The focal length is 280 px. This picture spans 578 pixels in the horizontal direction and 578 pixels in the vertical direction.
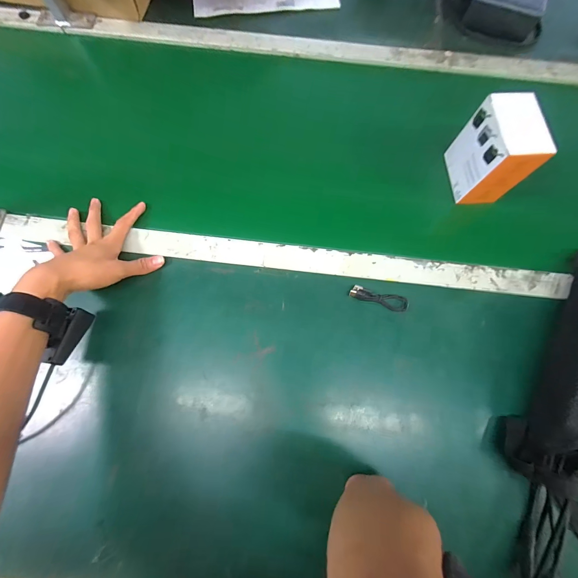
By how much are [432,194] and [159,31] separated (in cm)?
59.4

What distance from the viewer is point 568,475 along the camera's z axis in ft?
1.00

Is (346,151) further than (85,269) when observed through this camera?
Yes

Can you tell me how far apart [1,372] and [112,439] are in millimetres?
154

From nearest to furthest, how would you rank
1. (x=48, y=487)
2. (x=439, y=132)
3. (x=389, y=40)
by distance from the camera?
1. (x=48, y=487)
2. (x=439, y=132)
3. (x=389, y=40)

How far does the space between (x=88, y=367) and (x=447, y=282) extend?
0.51 m

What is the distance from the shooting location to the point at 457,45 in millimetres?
574

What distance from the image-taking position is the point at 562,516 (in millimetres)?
301

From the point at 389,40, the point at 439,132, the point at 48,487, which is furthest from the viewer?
the point at 389,40

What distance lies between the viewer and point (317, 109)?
1.850ft

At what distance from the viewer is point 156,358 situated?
1.208ft

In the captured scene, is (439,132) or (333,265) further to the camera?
(439,132)

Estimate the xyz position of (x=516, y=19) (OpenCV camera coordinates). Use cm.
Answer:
(43.1, -51.0, 52.6)

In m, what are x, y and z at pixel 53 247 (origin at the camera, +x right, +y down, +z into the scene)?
(-0.337, -0.059, 0.398)

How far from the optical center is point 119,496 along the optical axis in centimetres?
32.9

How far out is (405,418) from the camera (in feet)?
1.17

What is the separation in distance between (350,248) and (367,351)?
28.0 centimetres

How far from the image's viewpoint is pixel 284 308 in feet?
1.29

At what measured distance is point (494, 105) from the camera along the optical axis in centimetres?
37.2

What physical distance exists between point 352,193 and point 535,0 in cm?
45.6

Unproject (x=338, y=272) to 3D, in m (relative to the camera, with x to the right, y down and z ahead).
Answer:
(0.073, -0.024, 0.409)

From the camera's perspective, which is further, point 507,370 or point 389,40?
point 389,40

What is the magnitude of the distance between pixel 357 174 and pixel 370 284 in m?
0.29
